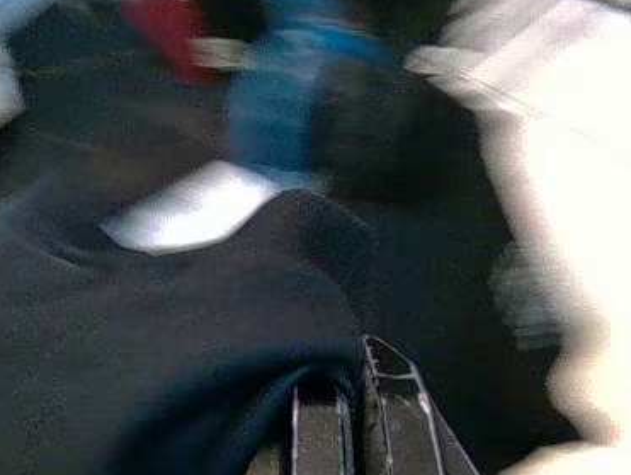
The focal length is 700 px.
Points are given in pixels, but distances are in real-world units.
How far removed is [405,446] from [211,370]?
0.077 ft

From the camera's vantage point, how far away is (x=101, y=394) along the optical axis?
0.284 ft

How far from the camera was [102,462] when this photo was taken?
8.5cm

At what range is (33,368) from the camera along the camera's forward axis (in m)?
0.101

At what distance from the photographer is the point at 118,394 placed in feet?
0.277

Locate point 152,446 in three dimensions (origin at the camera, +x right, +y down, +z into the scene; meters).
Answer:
(-0.020, 0.026, 0.083)

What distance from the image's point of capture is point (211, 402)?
0.079m

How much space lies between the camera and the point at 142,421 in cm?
8.2

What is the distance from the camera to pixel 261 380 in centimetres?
7.9

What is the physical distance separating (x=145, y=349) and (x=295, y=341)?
2.0 centimetres

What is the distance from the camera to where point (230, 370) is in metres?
0.079

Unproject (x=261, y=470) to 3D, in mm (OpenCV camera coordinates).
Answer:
(-6, 25, 72)

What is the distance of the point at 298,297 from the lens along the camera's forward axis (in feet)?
0.287

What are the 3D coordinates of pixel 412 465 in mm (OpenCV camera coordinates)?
(10, 24, 71)
